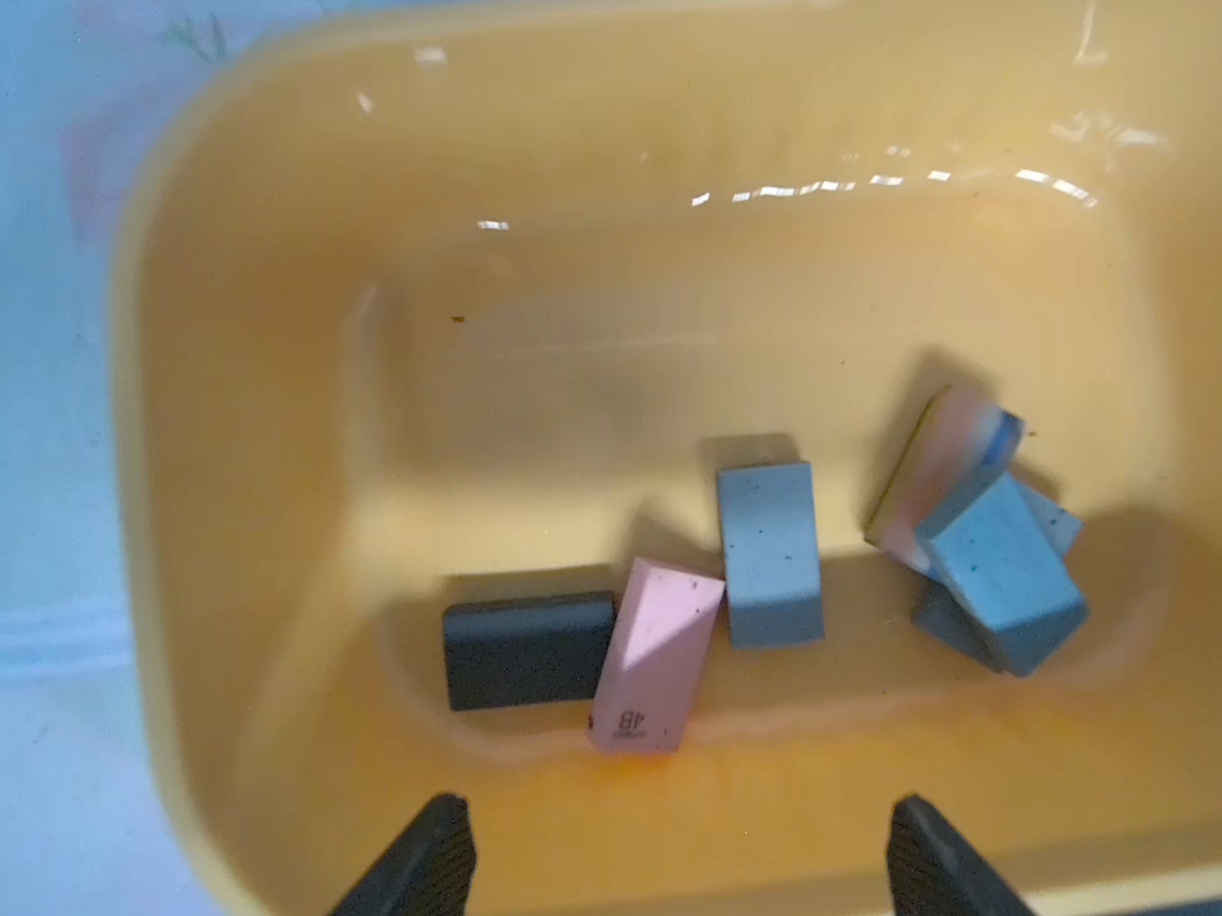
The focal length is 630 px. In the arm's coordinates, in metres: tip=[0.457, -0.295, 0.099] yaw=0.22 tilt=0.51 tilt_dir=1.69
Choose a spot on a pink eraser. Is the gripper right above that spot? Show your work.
Pink eraser: pixel (661, 623)
Going straight down, the gripper lands at: (674, 657)
Error right in the picture: about -0.003 m
Error up in the picture: about 0.008 m
Picture right, in the arm's axes = (cos(yaw), sin(yaw)) = (cos(0.22), sin(0.22)) = (0.976, 0.218)
Picture up, in the arm's axes = (-sin(yaw), cos(yaw)) = (-0.218, 0.976)
Move = error right * picture right + error up * picture up = -0.003 * (0.976, 0.218) + 0.008 * (-0.218, 0.976) = (-0.005, 0.007) m
Goal = tip + move = (0.457, -0.295) + (-0.005, 0.007) = (0.452, -0.288) m
Length of the move = sqrt((-0.005)^2 + 0.007^2) = 0.009 m
Lined up (within 0.02 m)? 0.009 < 0.02, so yes
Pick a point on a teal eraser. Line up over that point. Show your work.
Teal eraser: pixel (986, 545)
Going straight down, the gripper lands at: (674, 657)
Error right in the picture: about 0.073 m
Error up in the picture: about 0.026 m
Picture right, in the arm's axes = (cos(yaw), sin(yaw)) = (cos(0.22), sin(0.22)) = (0.976, 0.218)
Picture up, in the arm's axes = (-sin(yaw), cos(yaw)) = (-0.218, 0.976)
Move = error right * picture right + error up * picture up = 0.073 * (0.976, 0.218) + 0.026 * (-0.218, 0.976) = (0.066, 0.041) m
Goal = tip + move = (0.457, -0.295) + (0.066, 0.041) = (0.523, -0.254) m
Length of the move = sqrt(0.066^2 + 0.041^2) = 0.078 m
Lined up already (within 0.02 m)? 0.078 >= 0.02, so no
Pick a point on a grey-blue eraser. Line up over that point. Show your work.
Grey-blue eraser: pixel (768, 494)
Going straight down, the gripper lands at: (674, 657)
Error right in the picture: about 0.024 m
Error up in the picture: about 0.037 m
Picture right, in the arm's axes = (cos(yaw), sin(yaw)) = (cos(0.22), sin(0.22)) = (0.976, 0.218)
Picture up, in the arm's axes = (-sin(yaw), cos(yaw)) = (-0.218, 0.976)
Move = error right * picture right + error up * picture up = 0.024 * (0.976, 0.218) + 0.037 * (-0.218, 0.976) = (0.015, 0.041) m
Goal = tip + move = (0.457, -0.295) + (0.015, 0.041) = (0.472, -0.254) m
Length of the move = sqrt(0.015^2 + 0.041^2) = 0.044 m
Lined up already (within 0.02 m)? 0.044 >= 0.02, so no
